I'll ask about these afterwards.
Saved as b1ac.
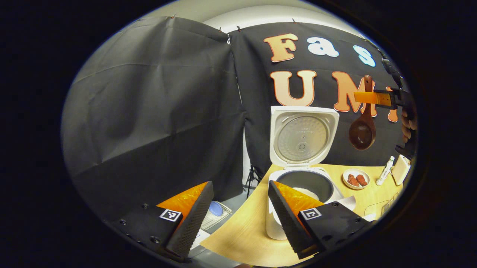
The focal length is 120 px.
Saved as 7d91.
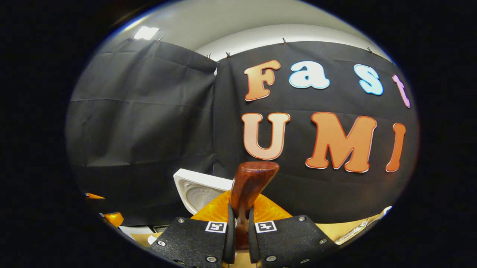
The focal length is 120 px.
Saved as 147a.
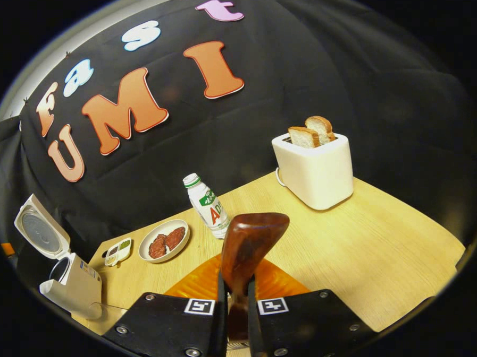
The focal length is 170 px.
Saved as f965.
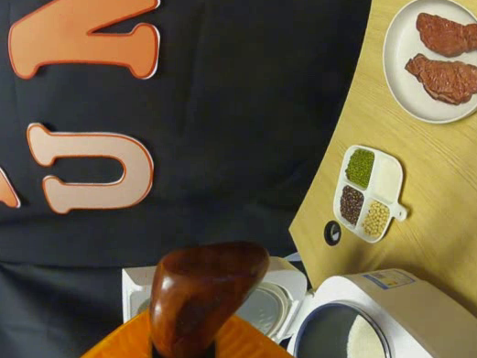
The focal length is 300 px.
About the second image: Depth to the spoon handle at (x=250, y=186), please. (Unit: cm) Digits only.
7.8

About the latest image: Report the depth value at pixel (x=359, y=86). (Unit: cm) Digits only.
55.3

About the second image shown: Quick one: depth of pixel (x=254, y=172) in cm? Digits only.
7.6

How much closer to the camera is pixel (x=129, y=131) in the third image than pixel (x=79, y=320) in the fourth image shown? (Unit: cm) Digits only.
15.8

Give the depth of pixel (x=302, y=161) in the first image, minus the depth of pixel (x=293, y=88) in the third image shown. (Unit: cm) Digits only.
-17.9

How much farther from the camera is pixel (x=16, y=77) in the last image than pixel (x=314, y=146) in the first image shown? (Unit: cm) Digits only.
6.6

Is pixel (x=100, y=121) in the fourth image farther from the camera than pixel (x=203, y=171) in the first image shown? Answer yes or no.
No

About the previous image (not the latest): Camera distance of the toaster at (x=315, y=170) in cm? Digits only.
29.3

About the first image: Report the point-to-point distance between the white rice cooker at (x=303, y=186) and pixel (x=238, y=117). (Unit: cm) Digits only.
78.4

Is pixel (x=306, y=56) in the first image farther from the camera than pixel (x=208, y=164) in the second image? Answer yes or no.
No

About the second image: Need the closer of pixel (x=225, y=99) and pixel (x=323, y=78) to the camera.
pixel (x=323, y=78)

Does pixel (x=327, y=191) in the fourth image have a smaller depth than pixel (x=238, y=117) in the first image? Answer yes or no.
Yes

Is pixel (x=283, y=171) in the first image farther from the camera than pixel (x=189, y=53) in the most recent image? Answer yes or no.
No

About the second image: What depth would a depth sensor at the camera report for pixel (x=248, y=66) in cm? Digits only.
80.3

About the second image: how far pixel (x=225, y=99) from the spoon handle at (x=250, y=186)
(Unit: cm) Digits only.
99.3

